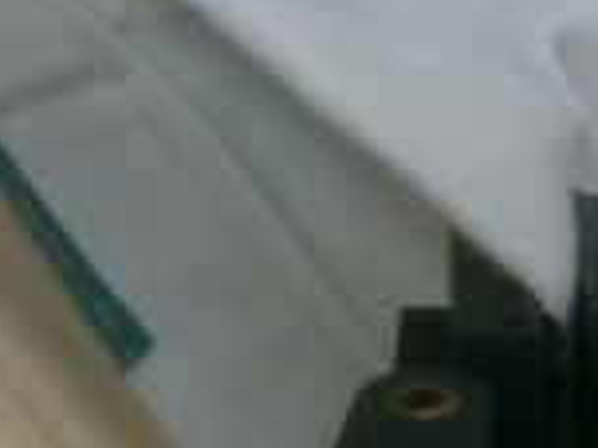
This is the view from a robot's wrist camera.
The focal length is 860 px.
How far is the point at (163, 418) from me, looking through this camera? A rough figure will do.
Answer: Around 0.13 m.
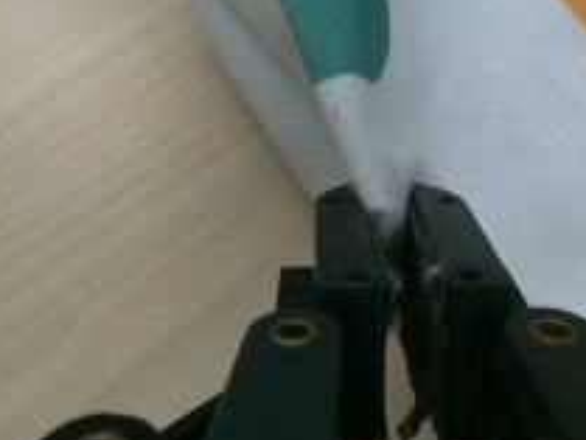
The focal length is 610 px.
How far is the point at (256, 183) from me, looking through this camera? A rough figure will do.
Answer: Around 0.17 m.
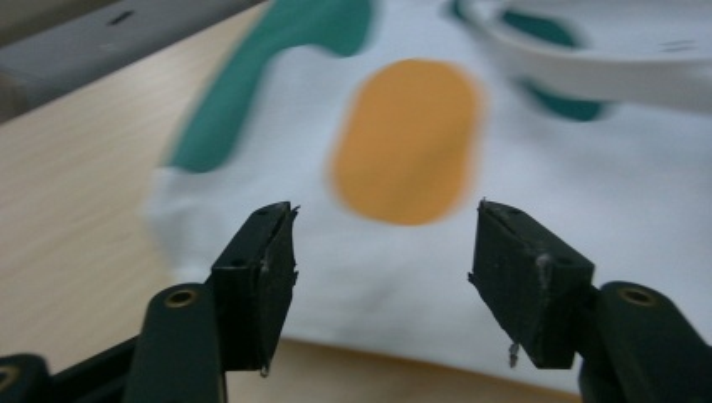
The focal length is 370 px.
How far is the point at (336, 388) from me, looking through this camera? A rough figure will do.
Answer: Around 0.17 m.
